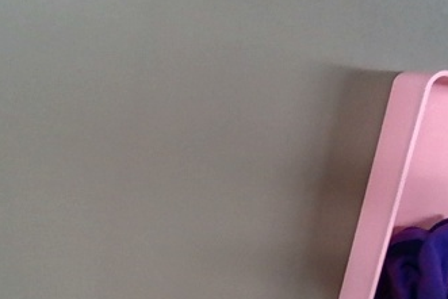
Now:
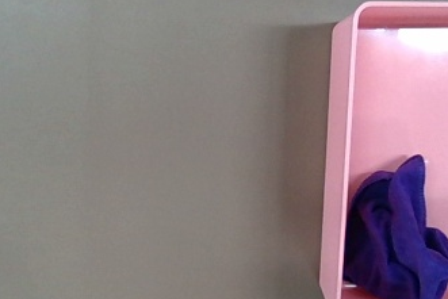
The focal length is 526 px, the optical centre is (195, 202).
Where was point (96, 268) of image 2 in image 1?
[112, 278]
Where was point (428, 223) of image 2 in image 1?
out of view
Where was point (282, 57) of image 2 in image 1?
[337, 98]
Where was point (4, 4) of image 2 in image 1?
[59, 0]
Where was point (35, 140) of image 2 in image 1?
[70, 143]
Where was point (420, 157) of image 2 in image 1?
out of view
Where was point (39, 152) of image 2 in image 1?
[73, 156]
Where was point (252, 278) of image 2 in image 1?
out of view
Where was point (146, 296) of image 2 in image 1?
out of view
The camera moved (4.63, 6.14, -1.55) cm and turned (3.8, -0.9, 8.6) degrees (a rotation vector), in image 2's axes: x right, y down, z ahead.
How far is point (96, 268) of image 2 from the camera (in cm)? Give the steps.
Same point in image 1: (112, 278)
Lens distortion: small
Corrected for the turn = (112, 278) rotated by (-3.8, 0.9, -8.6) degrees = (134, 325)
Parallax in y = 325 - 268 = 57 px
Pixels from centre = 325 - 202 = 123 px
Depth = (focal length * move down - pixels from centre * move ahead) / parallax = (526 * 6.14 - 123 * (-1.55)) / 57 = (3229.64 - (-190.65)) / 57 = 3420.29 / 57 = 60.0 cm
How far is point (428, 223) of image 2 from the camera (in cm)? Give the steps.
Same point in image 1: out of view, so can't triangulate
Depth ≈ 59.8 cm
